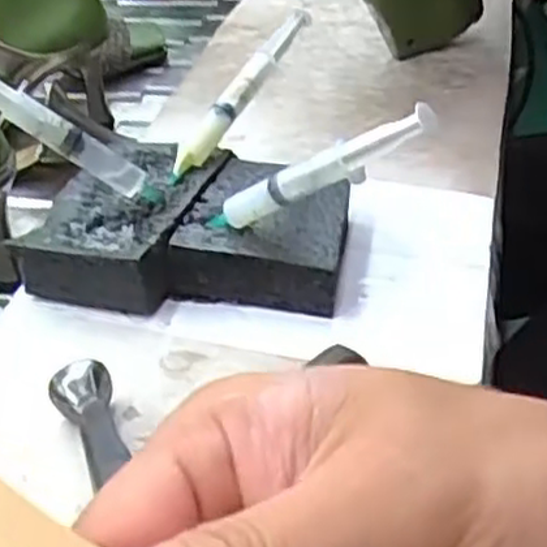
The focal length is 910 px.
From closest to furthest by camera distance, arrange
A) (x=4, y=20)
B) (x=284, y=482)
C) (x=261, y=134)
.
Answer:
(x=284, y=482), (x=261, y=134), (x=4, y=20)

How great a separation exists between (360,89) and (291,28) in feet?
0.409

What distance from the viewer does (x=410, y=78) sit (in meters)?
0.688

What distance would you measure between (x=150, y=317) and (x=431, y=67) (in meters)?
0.356

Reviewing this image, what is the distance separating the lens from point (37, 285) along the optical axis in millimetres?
483

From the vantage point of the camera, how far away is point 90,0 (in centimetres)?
72.5

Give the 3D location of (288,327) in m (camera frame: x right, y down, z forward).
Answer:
(0.008, 0.027, 0.463)

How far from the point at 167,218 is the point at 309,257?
0.083 meters

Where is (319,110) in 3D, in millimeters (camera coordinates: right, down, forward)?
(33, -118, 652)

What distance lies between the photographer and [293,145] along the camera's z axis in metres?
0.616

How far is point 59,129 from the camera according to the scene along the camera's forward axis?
18.75 inches

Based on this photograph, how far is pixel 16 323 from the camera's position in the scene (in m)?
0.484

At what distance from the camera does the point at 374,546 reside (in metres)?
0.149

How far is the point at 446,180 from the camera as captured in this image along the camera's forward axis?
564mm

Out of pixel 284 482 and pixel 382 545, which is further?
pixel 284 482

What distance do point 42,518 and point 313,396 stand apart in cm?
5.5

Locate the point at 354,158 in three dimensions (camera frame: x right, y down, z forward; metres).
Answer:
(0.038, -0.053, 0.419)

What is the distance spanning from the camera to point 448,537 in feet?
0.498

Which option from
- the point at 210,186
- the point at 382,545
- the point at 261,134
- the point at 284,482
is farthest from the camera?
the point at 261,134

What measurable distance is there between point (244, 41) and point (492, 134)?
0.863 feet

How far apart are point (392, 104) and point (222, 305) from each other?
0.831 feet

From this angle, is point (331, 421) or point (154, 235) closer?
point (331, 421)

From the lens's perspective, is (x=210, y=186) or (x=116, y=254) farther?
(x=210, y=186)
